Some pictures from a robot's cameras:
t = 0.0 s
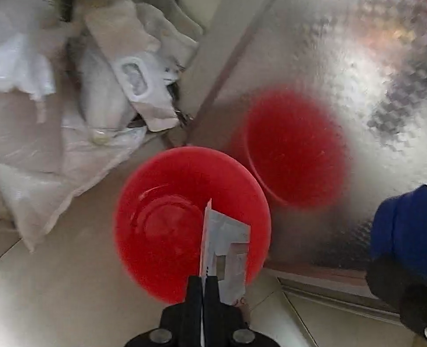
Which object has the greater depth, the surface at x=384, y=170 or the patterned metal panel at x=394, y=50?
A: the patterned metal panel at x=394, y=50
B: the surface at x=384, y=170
B
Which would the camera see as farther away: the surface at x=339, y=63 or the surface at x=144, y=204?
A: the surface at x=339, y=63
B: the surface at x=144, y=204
B
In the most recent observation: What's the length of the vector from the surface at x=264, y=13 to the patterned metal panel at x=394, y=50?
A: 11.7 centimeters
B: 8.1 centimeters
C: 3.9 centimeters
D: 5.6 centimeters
A
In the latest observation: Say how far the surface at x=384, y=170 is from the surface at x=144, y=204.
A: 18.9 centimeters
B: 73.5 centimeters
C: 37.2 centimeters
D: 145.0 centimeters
C
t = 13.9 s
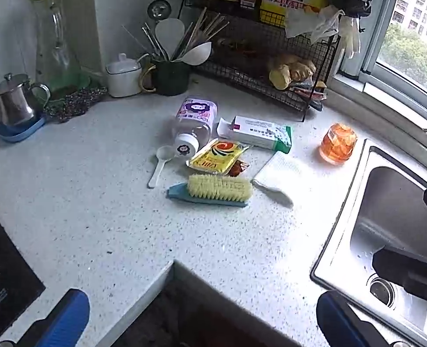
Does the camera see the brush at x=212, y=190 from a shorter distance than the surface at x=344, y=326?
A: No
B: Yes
A
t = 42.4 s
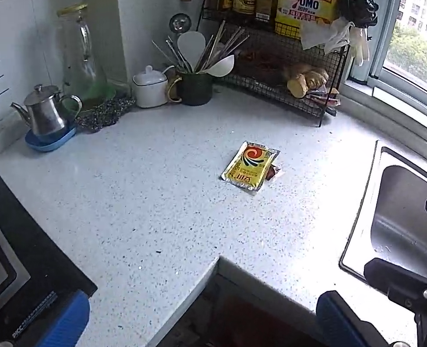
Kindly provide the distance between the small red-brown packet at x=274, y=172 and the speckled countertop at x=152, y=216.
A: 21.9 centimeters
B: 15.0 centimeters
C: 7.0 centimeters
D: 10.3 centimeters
A
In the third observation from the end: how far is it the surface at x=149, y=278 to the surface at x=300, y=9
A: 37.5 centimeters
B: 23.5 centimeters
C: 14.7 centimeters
A
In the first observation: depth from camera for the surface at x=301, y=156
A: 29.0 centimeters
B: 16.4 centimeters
A
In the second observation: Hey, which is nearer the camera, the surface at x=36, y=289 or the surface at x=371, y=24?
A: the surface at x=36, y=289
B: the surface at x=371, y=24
A
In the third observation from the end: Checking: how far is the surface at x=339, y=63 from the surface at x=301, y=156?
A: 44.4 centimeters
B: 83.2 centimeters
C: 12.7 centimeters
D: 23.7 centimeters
C
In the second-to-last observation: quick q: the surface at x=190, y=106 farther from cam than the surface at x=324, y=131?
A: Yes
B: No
B
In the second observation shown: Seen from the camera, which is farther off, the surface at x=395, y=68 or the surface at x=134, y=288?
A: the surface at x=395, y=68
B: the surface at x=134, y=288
A
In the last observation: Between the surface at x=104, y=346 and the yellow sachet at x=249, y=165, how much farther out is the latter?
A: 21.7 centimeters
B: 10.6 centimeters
A
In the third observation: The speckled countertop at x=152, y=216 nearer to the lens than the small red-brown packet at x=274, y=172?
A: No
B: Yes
B
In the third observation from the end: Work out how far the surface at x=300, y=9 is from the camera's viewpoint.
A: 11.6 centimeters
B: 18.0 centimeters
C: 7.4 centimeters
B
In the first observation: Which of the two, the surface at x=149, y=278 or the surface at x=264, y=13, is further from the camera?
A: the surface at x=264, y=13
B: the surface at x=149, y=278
B
